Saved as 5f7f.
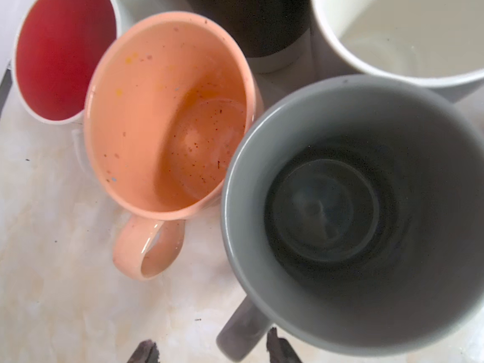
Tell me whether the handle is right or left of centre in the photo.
left
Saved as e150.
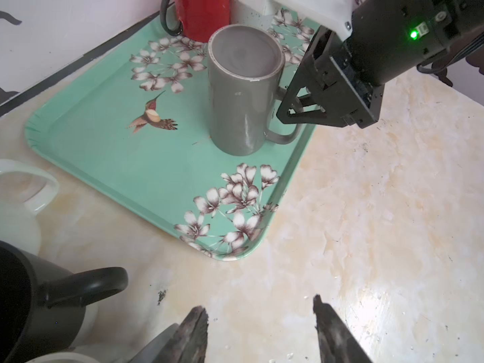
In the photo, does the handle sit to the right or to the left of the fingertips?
left
